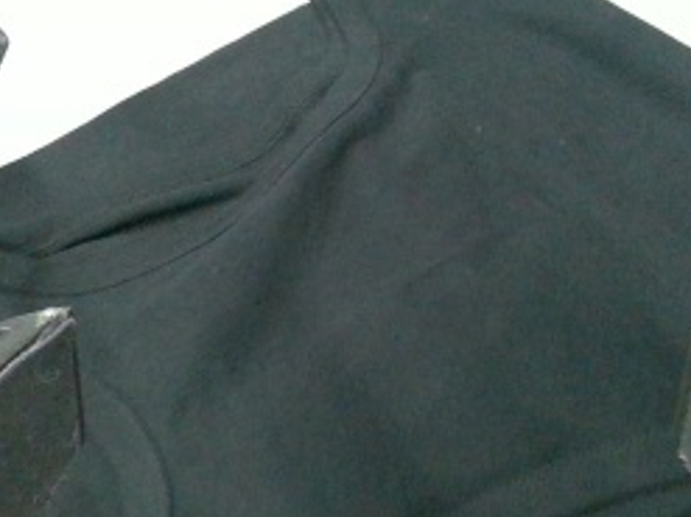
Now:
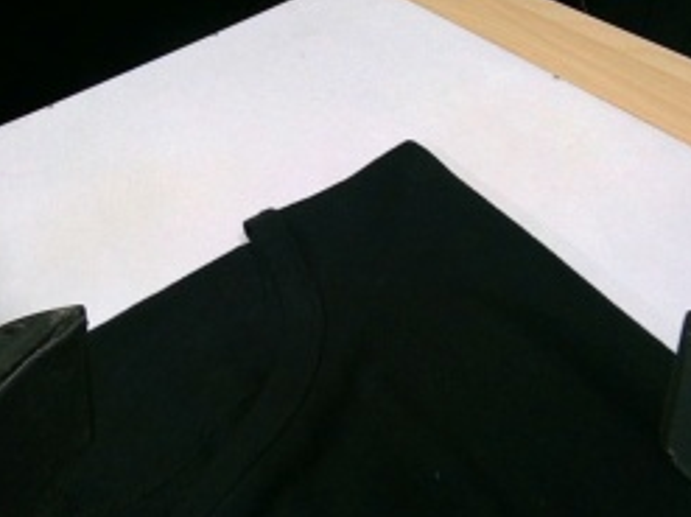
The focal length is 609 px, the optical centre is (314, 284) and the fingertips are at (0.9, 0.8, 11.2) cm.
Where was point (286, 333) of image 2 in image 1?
[349, 57]
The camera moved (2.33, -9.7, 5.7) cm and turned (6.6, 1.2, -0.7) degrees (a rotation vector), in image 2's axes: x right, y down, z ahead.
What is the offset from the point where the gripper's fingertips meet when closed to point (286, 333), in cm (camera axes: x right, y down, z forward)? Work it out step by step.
In image 1: (349, 57)
Lens distortion: small
Without the rotation = (349, 57) rotated by (-6.6, -1.2, 0.7) degrees = (337, 134)
Shift in y = 134 - 333 = -199 px
Pixels from centre = 134 - 284 = -150 px
Depth = (focal length · move down - pixels from centre · move ahead) / shift = (609 · (-9.7) - (-150) · 5.7) / (-199) = (-5907.3 - (-855)) / (-199) = -5052.3 / (-199) = 25.4 cm
Right of the camera = (x - centre x) · depth / focal length = (286 - 314) · 25.4 / 609 = -1.2 cm
Down from the camera = (y - centre y) · depth / focal length = (333 - 284) · 25.4 / 609 = 2.0 cm
Offset = (right, down, depth) - fingertips = (-1.2, 2.0, 25.4) - (0.9, 0.8, 11.2) = (-2.1, 1.2, 14.2) cm
Would closing now pinch that exact spot? no
